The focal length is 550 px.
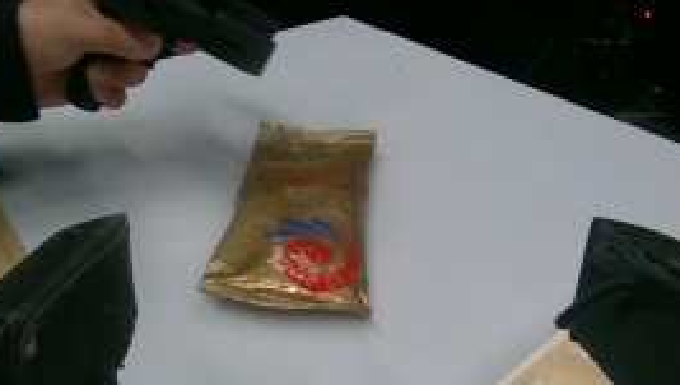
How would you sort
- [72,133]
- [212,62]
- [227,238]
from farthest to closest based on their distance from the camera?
[212,62] > [72,133] > [227,238]

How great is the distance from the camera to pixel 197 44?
0.318 metres

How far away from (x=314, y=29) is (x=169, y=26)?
16.25 inches

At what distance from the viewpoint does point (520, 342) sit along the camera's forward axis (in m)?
0.301

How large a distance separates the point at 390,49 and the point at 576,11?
1.234 meters

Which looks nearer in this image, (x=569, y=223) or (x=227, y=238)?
(x=227, y=238)

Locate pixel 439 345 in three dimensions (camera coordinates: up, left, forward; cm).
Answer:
(-8.2, -5.2, 29.6)

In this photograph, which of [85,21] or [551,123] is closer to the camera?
[85,21]

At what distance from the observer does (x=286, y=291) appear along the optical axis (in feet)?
0.983

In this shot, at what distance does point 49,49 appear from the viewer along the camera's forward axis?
0.340 metres

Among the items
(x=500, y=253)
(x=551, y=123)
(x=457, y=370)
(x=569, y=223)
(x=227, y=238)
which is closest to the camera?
(x=457, y=370)

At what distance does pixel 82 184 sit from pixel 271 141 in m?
0.145

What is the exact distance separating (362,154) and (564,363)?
232 mm

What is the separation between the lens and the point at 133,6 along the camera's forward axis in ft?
1.036

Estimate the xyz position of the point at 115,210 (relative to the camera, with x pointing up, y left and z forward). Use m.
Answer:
(-0.012, 0.158, 0.377)

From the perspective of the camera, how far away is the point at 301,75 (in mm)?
591

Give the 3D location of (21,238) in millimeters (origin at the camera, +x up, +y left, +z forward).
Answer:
(-30, 211, 348)

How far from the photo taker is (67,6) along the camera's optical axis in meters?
0.333

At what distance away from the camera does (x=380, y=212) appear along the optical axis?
0.394 meters

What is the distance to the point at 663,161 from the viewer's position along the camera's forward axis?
47.5 cm

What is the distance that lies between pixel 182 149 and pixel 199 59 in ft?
0.648

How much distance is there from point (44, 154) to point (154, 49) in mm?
161

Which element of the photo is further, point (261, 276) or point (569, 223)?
point (569, 223)
